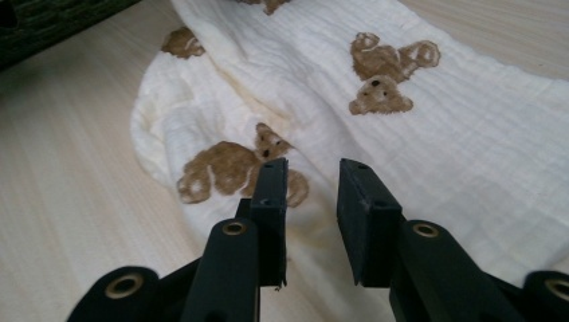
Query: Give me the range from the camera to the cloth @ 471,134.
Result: Roughly 16.1 cm.
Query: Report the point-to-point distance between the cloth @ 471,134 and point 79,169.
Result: Roughly 24.2 cm.
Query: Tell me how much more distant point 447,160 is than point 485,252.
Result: Roughly 2.7 cm.
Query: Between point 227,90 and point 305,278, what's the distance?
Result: Roughly 13.8 cm.
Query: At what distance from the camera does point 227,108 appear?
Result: Roughly 20.0 cm.
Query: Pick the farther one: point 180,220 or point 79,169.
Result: Point 79,169.
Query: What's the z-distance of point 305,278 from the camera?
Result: Roughly 13.4 cm.
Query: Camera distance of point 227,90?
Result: Roughly 20.9 cm.
